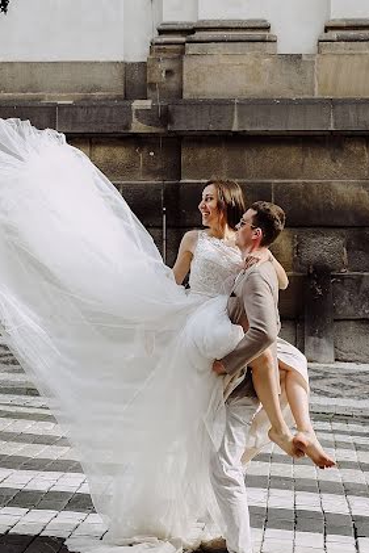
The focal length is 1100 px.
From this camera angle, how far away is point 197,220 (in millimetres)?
14197

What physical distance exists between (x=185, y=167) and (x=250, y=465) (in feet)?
23.6

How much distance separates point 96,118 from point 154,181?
112 centimetres

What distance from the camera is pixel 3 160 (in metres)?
5.60

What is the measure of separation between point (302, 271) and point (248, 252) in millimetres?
9074

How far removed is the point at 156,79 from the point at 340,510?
9.04 meters

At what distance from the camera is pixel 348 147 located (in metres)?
14.1

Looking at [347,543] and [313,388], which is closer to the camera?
[347,543]

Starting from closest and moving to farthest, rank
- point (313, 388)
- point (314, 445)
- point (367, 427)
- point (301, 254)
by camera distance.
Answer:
1. point (314, 445)
2. point (367, 427)
3. point (313, 388)
4. point (301, 254)

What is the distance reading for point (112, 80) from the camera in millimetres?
14852

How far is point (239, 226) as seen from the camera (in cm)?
520

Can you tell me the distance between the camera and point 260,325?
4885 mm

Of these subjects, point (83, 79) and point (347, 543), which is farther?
point (83, 79)

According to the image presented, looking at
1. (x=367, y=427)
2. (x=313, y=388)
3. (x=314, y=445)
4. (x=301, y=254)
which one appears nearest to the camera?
(x=314, y=445)

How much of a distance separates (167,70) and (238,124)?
133 centimetres

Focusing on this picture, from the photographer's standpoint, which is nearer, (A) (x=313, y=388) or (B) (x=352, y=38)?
(A) (x=313, y=388)

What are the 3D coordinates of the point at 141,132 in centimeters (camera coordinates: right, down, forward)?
(-57, -189, 1433)

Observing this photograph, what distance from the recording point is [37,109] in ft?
47.7

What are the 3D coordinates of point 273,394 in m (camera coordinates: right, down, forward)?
(0.42, 0.55, 5.09)

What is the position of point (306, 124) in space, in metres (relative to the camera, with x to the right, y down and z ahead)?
(1.56, -1.94, 13.94)

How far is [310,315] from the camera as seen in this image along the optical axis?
13.8 metres

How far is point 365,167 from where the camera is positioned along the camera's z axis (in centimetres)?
1408

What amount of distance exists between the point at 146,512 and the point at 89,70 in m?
10.4
